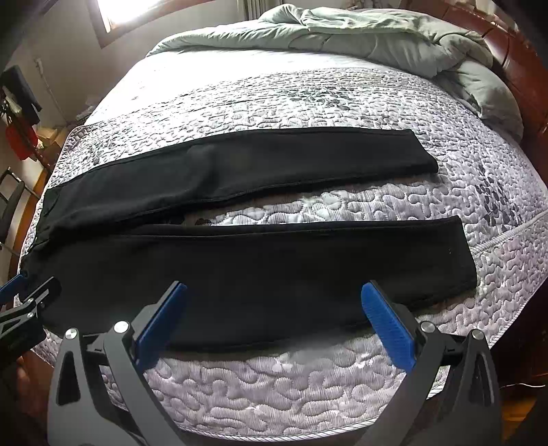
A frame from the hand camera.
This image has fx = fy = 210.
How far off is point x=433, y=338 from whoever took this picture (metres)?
Looks like 0.056 metres.

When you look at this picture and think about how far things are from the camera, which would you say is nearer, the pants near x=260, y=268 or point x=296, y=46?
It looks like the pants near x=260, y=268 is nearer.

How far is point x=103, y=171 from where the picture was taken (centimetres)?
32.4 centimetres from the camera.

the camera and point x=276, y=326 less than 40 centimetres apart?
yep

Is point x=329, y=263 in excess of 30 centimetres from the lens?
nope

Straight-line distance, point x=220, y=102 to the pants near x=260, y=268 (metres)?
Roughly 0.420 metres in a straight line.

